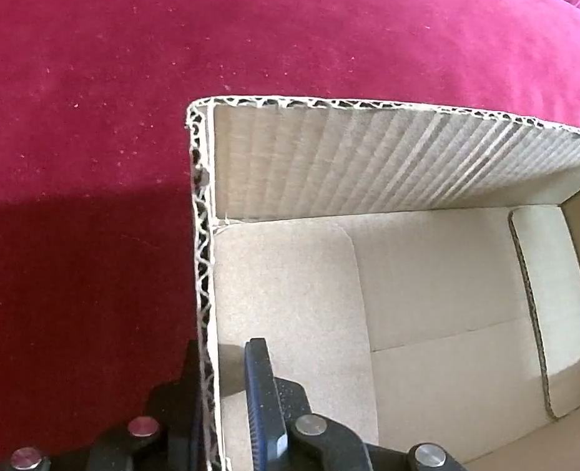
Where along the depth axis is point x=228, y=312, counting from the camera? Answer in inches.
5.2 in
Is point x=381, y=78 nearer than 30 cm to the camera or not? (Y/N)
Y
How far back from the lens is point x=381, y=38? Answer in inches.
8.1 in
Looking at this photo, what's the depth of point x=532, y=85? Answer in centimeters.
22.6 cm
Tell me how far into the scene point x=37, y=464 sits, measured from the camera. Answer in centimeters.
5.4 cm
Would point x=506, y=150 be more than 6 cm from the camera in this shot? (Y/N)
Y
